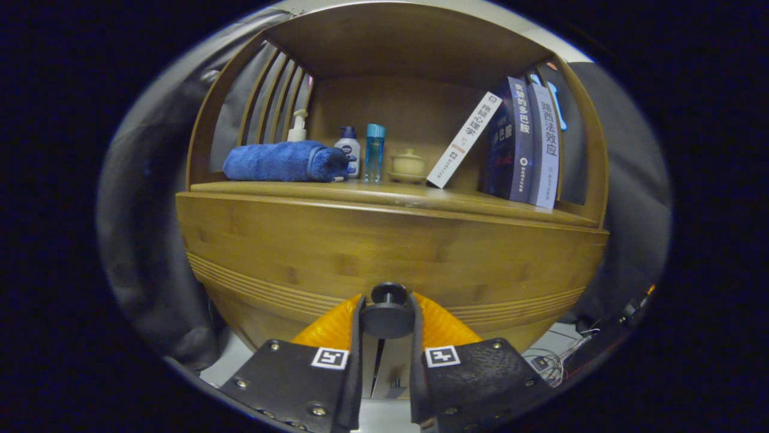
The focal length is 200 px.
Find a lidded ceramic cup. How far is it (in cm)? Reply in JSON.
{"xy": [408, 165], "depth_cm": 36.2}
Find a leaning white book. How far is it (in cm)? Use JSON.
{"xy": [464, 140], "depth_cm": 28.6}
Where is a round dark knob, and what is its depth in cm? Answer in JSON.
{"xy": [388, 315], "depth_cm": 11.2}
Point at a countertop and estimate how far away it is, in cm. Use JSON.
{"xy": [396, 193], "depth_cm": 14.9}
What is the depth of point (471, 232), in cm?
14.4
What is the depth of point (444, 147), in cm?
44.8
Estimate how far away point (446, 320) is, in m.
0.10
